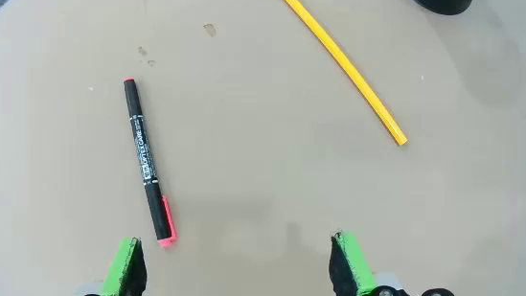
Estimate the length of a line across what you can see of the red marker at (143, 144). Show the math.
Physical span: about 13.2 cm
Endpoints: (127, 78), (168, 245)
Apparent span = sqrt((168 - 127)^2 + (245 - 78)^2) = 172 px
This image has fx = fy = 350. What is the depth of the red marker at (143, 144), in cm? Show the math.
Distance = focal length * physical span / apparent span = 350 * 13.2 / 172 = 26.9 cm
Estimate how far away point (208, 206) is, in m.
0.252
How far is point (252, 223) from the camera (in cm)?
24.6
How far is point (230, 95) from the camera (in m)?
0.259
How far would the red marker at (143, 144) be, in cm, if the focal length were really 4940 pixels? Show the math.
Distance = focal length * physical span / apparent span = 4940 * 13.2 / 172 = 379.1 cm
